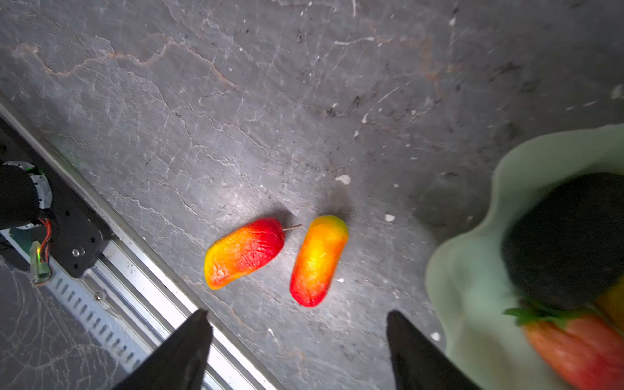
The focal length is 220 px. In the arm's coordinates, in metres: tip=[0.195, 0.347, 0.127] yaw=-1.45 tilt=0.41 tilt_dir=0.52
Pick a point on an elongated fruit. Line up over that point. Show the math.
Elongated fruit: at (326, 240)
Where the gripper would land: (318, 251)
Gap right in the picture ≈ 0.006 m
Gap up in the picture ≈ 0.008 m
Picture right, in the arm's axes = (cos(yaw), sin(yaw)) = (cos(-1.45), sin(-1.45)) = (0.121, -0.993)
Picture up, in the arm's axes = (-sin(yaw), cos(yaw)) = (0.993, 0.121)
Move = gap right * picture right + gap up * picture up = 0.006 * (0.121, -0.993) + 0.008 * (0.993, 0.121) = (0.009, -0.005) m
Goal = tip + move = (0.195, 0.347) + (0.009, -0.005) = (0.204, 0.342) m
Distance to move = sqrt(0.009^2 + (-0.005)^2) = 0.010 m
Lined up before moving (within 0.02 m)? 0.010 < 0.02, so yes
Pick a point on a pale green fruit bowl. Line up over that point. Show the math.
Pale green fruit bowl: at (471, 290)
Where the gripper would land: (318, 251)
Gap right in the picture ≈ 0.126 m
Gap up in the picture ≈ -0.032 m
Picture right, in the arm's axes = (cos(yaw), sin(yaw)) = (cos(-1.45), sin(-1.45)) = (0.121, -0.993)
Picture up, in the arm's axes = (-sin(yaw), cos(yaw)) = (0.993, 0.121)
Move = gap right * picture right + gap up * picture up = 0.126 * (0.121, -0.993) + (-0.032) * (0.993, 0.121) = (-0.017, -0.129) m
Goal = tip + move = (0.195, 0.347) + (-0.017, -0.129) = (0.178, 0.218) m
Distance to move = sqrt((-0.017)^2 + (-0.129)^2) = 0.130 m
Lined up before moving (within 0.02 m)? 0.130 >= 0.02, so no
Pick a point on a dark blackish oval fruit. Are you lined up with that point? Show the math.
Dark blackish oval fruit: at (557, 233)
Where the gripper would land: (318, 251)
Gap right in the picture ≈ 0.164 m
Gap up in the picture ≈ 0.020 m
Picture right, in the arm's axes = (cos(yaw), sin(yaw)) = (cos(-1.45), sin(-1.45)) = (0.121, -0.993)
Picture up, in the arm's axes = (-sin(yaw), cos(yaw)) = (0.993, 0.121)
Move = gap right * picture right + gap up * picture up = 0.164 * (0.121, -0.993) + 0.020 * (0.993, 0.121) = (0.040, -0.160) m
Goal = tip + move = (0.195, 0.347) + (0.040, -0.160) = (0.235, 0.187) m
Distance to move = sqrt(0.040^2 + (-0.160)^2) = 0.165 m
Lined up (within 0.02 m)? 0.165 >= 0.02, so no
